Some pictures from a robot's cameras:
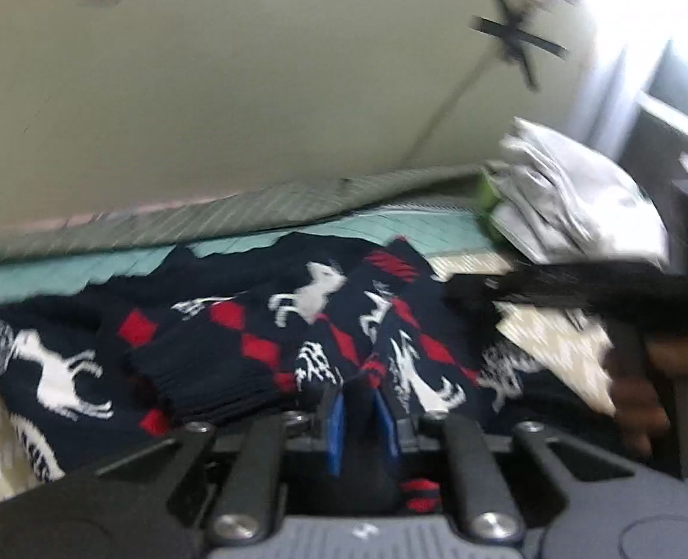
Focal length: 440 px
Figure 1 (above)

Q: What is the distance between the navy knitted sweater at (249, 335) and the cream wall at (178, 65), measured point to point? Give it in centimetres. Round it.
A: ~24 centimetres
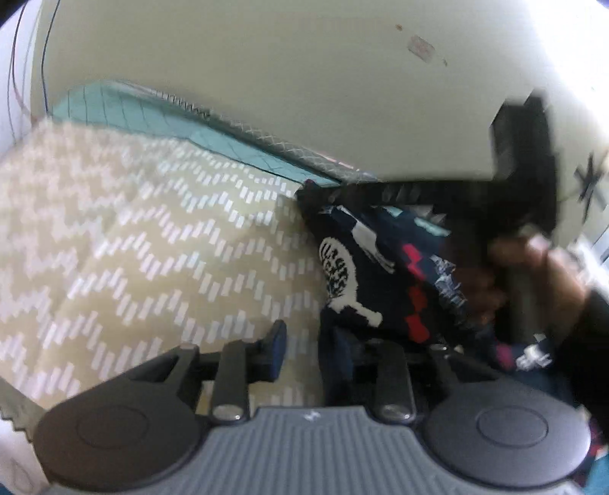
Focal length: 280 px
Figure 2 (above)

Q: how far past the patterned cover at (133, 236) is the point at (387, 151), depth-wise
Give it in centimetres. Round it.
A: ~21 centimetres
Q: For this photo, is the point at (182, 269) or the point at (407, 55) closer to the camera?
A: the point at (182, 269)
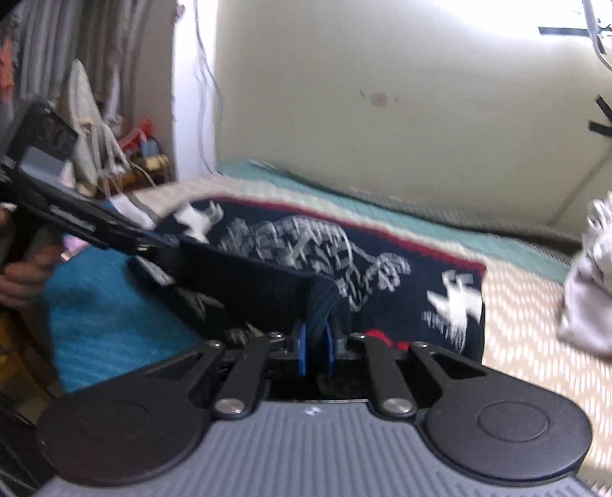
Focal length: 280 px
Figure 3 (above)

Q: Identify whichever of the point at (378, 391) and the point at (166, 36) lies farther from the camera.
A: the point at (166, 36)
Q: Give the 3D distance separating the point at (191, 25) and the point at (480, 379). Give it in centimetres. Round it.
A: ~106 centimetres
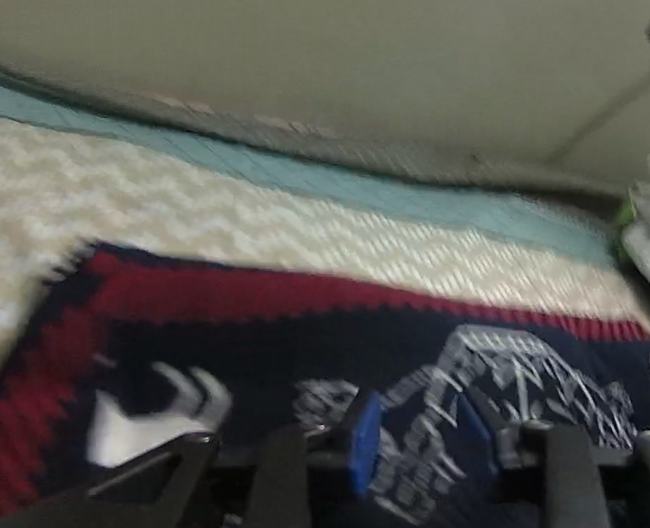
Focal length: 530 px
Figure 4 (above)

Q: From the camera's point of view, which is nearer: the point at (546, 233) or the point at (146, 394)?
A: the point at (146, 394)
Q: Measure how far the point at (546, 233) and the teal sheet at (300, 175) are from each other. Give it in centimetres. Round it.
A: ~24 centimetres
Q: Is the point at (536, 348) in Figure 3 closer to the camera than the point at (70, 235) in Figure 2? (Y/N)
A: N
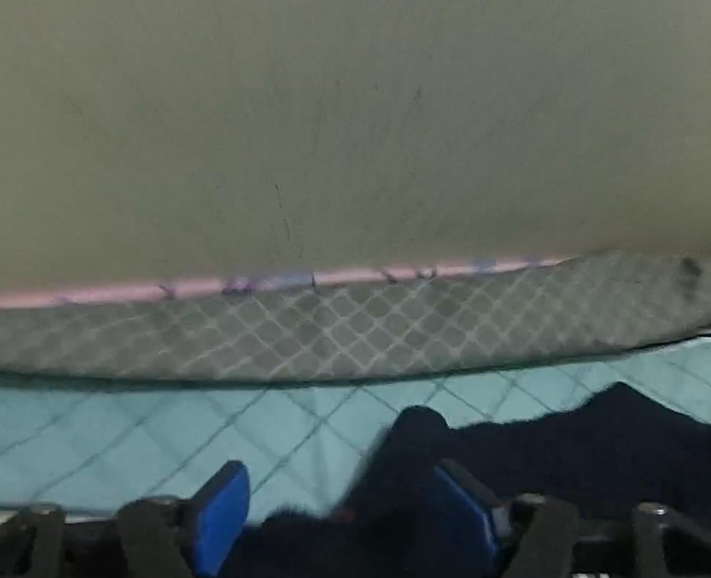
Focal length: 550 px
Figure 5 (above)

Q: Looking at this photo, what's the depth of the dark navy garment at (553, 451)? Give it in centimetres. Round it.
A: ~20 centimetres
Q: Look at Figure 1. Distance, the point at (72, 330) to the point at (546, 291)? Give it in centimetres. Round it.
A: ~30 centimetres
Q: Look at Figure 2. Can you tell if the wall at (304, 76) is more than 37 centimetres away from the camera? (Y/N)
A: N
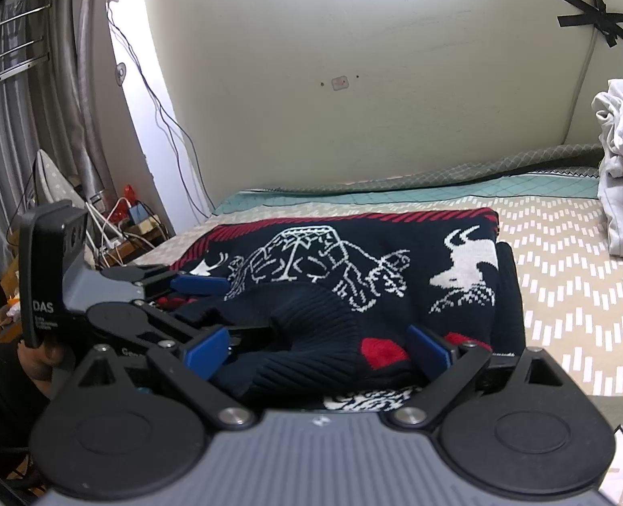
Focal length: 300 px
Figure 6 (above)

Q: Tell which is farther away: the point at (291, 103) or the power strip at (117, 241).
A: the power strip at (117, 241)
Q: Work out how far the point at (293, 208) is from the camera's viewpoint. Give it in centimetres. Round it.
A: ~53 centimetres
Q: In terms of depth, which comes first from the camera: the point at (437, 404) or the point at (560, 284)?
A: the point at (437, 404)
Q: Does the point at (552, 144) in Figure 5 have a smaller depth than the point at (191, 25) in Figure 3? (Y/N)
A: Y
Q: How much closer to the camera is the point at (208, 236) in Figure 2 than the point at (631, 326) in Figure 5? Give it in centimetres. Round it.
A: 9 centimetres
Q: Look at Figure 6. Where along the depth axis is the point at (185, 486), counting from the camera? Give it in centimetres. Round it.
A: ~4 centimetres
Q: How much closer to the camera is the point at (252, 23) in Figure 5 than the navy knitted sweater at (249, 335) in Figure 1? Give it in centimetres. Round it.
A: 10 centimetres
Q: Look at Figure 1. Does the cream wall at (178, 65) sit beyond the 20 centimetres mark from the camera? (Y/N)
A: Y
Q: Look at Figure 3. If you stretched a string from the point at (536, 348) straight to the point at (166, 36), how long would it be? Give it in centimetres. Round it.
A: ~119 centimetres
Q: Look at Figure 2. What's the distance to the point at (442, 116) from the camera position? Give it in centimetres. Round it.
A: ~32 centimetres
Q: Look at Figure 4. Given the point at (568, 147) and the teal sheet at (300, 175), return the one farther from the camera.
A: the point at (568, 147)
